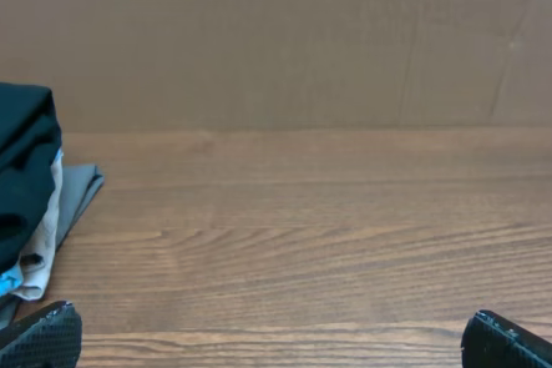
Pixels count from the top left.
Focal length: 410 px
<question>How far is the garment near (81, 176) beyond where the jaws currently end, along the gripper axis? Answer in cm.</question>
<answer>The gripper's remaining advance to be level with the garment near (81, 176) is 32.1cm.</answer>
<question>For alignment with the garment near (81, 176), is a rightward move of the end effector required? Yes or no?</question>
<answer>No</answer>
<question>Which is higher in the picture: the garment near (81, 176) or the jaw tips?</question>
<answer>In the picture, the garment near (81, 176) appears higher than the jaw tips.</answer>
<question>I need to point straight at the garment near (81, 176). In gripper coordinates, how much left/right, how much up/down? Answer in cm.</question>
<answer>Aligning the claw with the garment near (81, 176) in the gripper frame takes 21.0cm left and 11.4cm down.</answer>
